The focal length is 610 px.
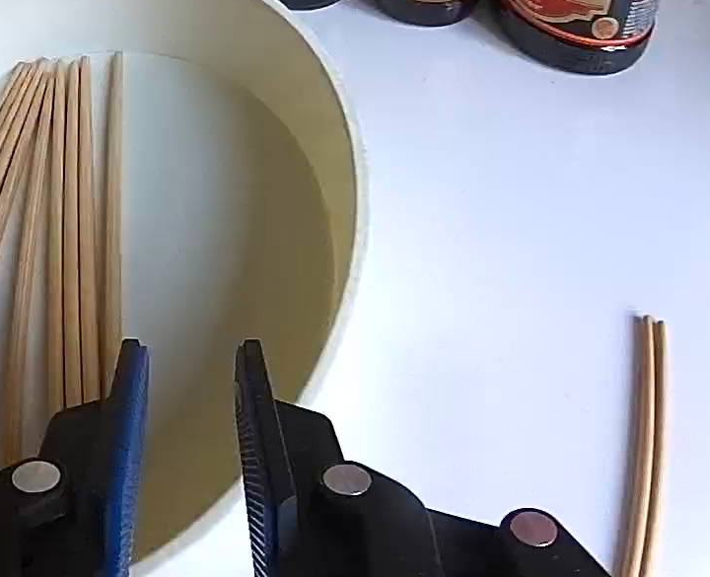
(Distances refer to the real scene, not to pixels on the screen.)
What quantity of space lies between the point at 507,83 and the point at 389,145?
7.9cm

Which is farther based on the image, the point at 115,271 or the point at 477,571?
the point at 115,271

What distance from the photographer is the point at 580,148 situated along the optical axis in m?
0.286

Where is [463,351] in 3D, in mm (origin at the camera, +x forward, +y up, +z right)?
(244, -26, 45)

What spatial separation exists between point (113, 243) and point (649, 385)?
0.232 m

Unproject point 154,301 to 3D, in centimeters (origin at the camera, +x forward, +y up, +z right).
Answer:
(22.7, -0.6, -7.7)

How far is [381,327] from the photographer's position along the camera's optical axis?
0.249m

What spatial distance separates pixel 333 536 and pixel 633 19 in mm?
293

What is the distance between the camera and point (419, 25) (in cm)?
32.0

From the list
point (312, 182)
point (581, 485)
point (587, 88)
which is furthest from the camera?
point (587, 88)

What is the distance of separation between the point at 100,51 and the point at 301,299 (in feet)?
0.579

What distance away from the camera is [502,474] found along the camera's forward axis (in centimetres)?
22.4

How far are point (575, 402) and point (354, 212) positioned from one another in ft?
0.420

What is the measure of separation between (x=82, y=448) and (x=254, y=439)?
2.7 cm

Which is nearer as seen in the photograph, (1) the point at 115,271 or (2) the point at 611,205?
(1) the point at 115,271

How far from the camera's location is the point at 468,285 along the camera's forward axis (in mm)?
256

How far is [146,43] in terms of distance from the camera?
27.4 cm

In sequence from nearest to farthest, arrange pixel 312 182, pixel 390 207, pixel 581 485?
pixel 581 485, pixel 312 182, pixel 390 207

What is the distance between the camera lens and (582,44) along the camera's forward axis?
0.936 ft

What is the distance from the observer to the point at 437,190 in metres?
0.276

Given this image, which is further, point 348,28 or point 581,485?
point 348,28

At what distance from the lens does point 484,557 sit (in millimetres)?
78

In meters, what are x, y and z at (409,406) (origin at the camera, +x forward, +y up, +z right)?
(0.235, -0.046, 0.023)
